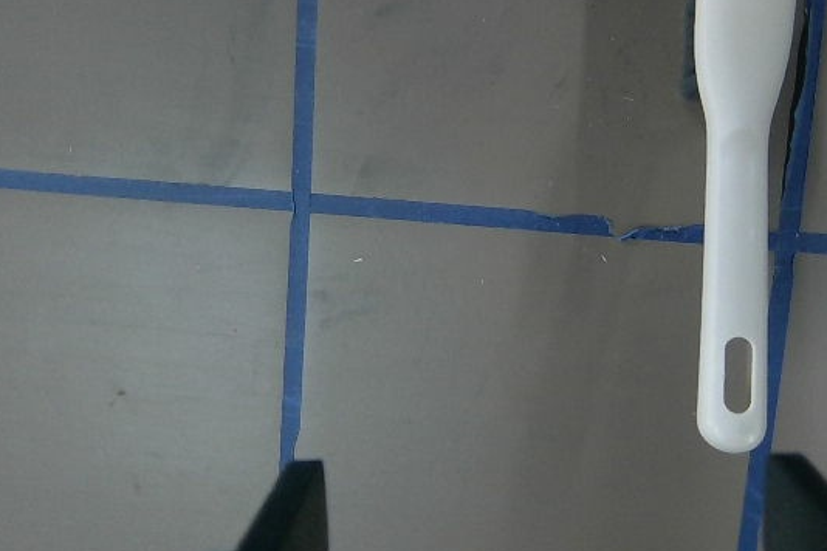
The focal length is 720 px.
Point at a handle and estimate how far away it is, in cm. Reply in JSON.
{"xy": [734, 284], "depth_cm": 27.1}
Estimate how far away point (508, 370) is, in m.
0.361
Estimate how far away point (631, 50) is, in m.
0.338
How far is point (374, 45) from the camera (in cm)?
34.8
